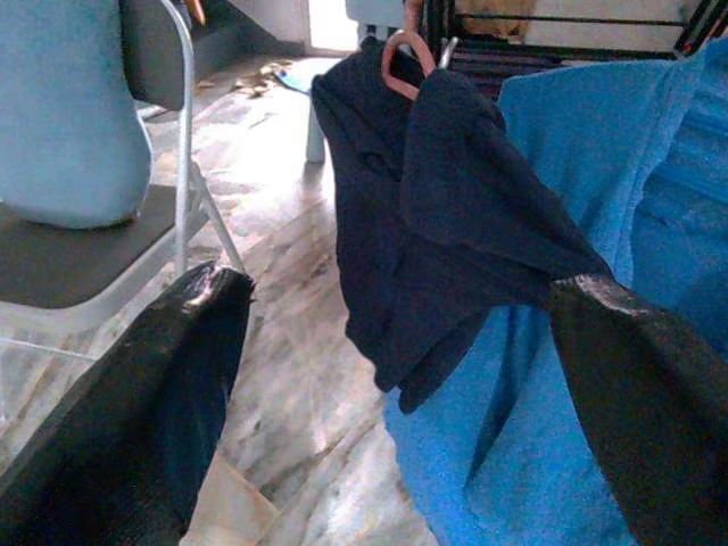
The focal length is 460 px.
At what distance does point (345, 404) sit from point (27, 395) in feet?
2.24

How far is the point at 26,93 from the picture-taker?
0.70 meters

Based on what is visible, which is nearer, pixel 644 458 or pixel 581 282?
pixel 644 458

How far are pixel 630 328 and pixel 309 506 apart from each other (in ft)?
2.82

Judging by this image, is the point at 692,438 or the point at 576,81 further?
the point at 576,81

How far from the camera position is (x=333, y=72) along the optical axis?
0.41m

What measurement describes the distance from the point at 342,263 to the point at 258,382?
625 millimetres

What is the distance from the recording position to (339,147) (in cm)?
41.1

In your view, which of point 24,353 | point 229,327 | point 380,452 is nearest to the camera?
point 229,327

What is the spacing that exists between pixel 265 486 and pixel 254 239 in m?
0.75

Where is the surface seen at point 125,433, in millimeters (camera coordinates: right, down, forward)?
(-29, 20, 56)

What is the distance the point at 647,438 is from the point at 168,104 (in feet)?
2.62

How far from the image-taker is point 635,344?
0.237 feet

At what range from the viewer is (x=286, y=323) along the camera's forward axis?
114.0 cm

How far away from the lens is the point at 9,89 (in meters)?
0.70

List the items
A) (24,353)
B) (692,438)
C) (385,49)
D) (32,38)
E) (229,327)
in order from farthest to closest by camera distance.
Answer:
(24,353)
(32,38)
(385,49)
(229,327)
(692,438)

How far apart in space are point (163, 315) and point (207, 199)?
2.662 ft

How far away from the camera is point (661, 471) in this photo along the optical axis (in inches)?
2.64

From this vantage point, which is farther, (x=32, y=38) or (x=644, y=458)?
(x=32, y=38)

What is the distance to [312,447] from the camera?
0.89 m

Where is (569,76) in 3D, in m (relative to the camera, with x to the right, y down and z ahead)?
(0.163, -0.152, 0.366)

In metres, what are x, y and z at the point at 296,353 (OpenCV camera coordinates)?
(-0.160, 0.198, 1.068)

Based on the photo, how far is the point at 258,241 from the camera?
1384 millimetres
